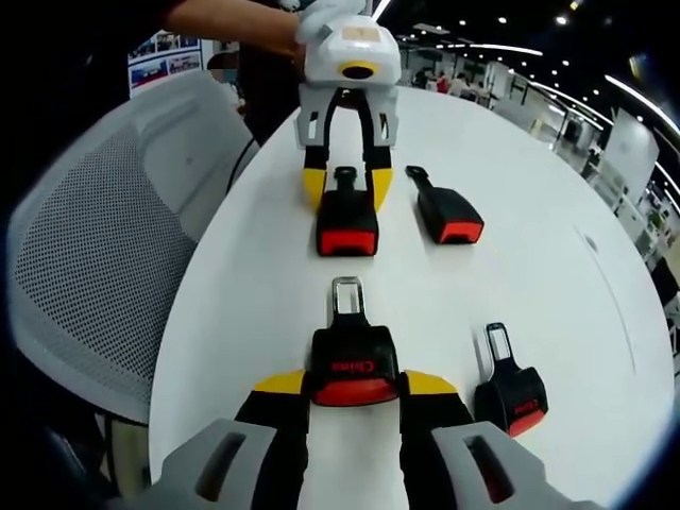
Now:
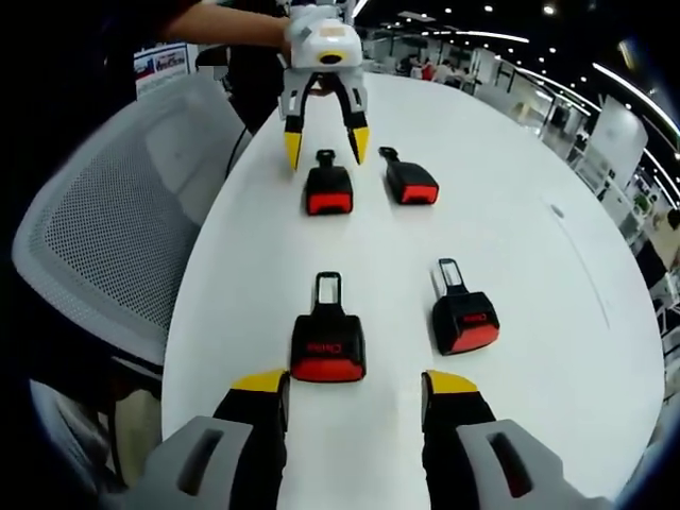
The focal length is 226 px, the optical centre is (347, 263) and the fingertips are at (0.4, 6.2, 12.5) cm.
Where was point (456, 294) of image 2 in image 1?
[505, 374]
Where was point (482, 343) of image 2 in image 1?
[528, 427]
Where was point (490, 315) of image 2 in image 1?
[541, 399]
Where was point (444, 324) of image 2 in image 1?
[490, 415]
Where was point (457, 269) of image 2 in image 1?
[506, 336]
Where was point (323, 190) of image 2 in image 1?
[341, 225]
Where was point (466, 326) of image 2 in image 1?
[516, 417]
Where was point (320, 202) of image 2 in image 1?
[336, 241]
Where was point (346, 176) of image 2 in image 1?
[371, 205]
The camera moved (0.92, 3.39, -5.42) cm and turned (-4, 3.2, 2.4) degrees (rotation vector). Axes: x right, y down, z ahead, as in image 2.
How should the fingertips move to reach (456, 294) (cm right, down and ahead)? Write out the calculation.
Same point in image 1: (505, 374)
Lens distortion: too large to triangulate
Depth: about 16.7 cm
Right of the camera: about 8.8 cm
Down from the camera: about 2.5 cm
Offset = (right, down, depth) - fingertips = (8.8, 2.5, 16.7) - (0.4, 6.2, 12.5) = (8.4, -3.7, 4.2) cm
Between the fingers? no
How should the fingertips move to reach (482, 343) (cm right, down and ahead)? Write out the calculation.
Same point in image 1: (528, 427)
Lens distortion: too large to triangulate
Depth: about 14.7 cm
Right of the camera: about 10.7 cm
Down from the camera: about 6.3 cm
Offset = (right, down, depth) - fingertips = (10.7, 6.3, 14.7) - (0.4, 6.2, 12.5) = (10.3, 0.1, 2.2) cm
Between the fingers? no
